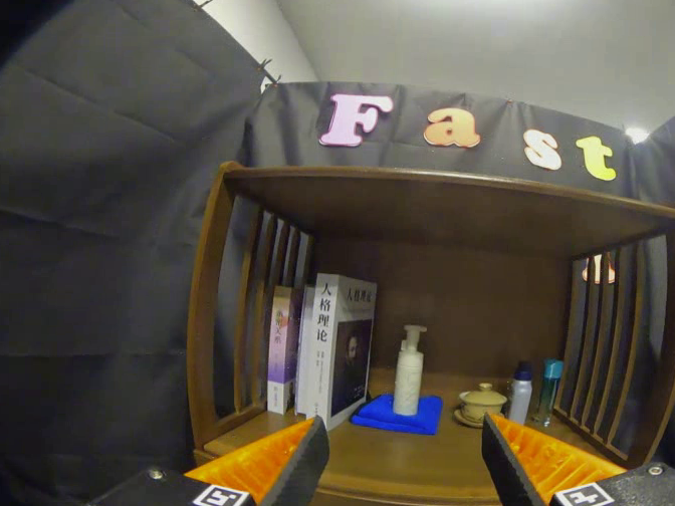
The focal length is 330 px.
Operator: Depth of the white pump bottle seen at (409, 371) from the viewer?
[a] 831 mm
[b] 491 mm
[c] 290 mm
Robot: b
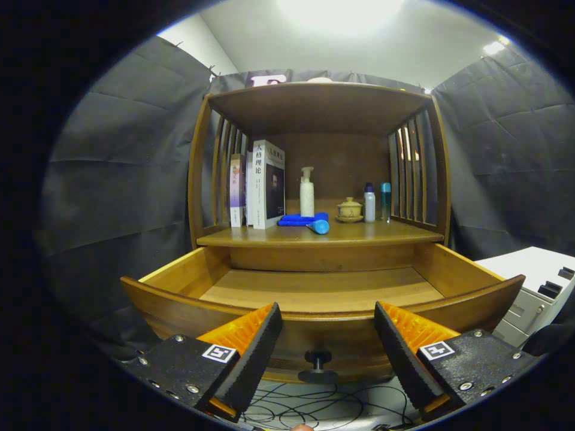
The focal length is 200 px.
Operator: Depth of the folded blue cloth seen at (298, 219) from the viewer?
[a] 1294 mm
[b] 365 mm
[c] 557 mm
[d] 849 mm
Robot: c
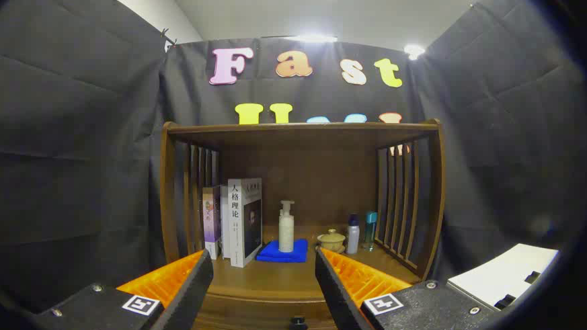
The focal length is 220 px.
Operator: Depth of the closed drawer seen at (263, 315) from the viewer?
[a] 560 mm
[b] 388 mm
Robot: b
